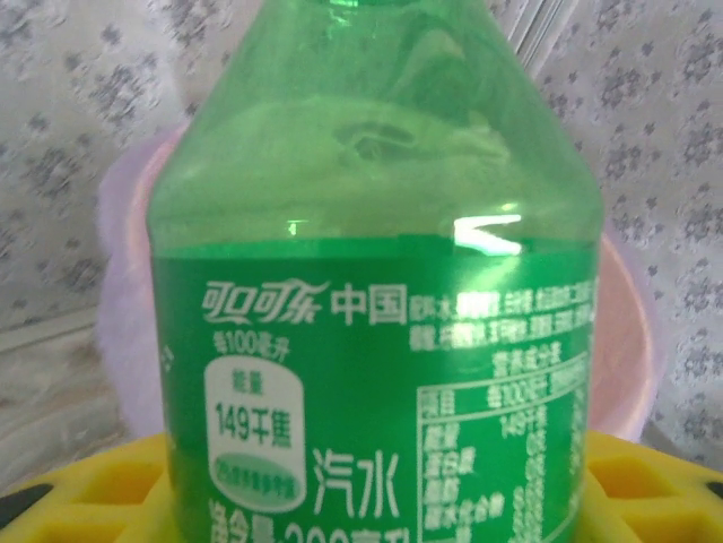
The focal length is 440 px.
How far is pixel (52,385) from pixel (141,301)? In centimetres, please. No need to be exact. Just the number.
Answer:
35
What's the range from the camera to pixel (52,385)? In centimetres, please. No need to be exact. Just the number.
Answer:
41
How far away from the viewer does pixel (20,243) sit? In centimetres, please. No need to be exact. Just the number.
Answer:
39
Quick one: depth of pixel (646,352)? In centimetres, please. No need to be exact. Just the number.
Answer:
21
